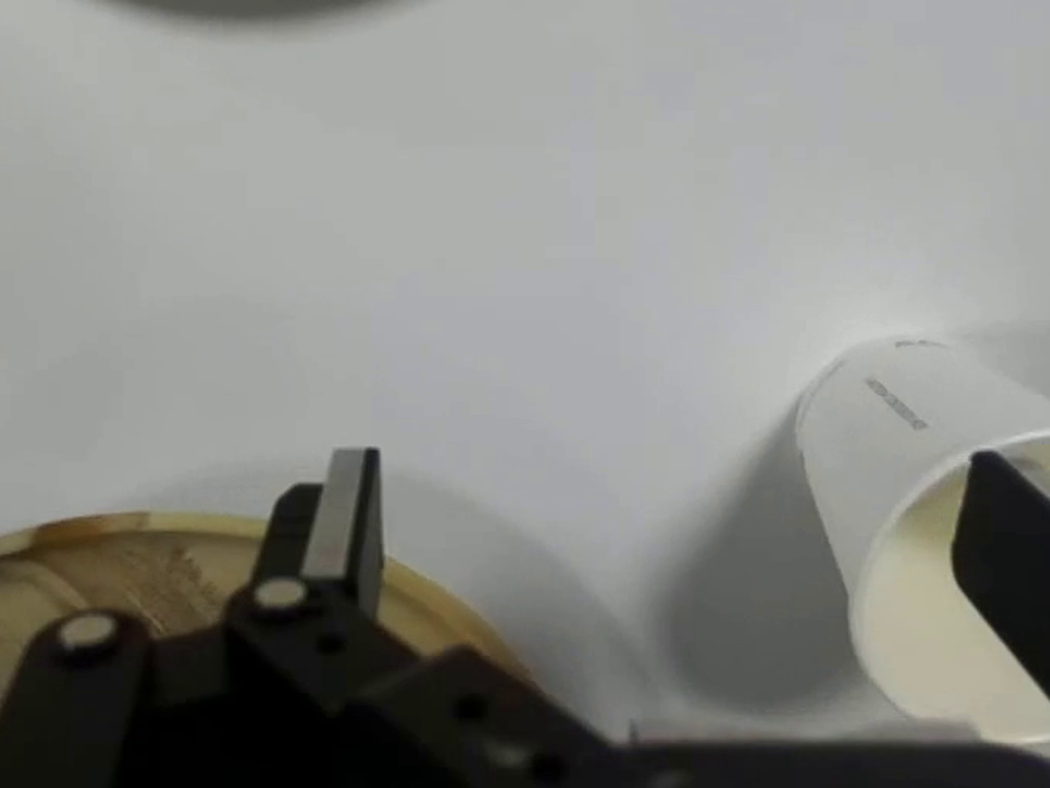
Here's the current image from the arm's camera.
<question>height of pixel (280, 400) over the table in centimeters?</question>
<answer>0</answer>
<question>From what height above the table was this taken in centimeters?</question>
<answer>29</answer>
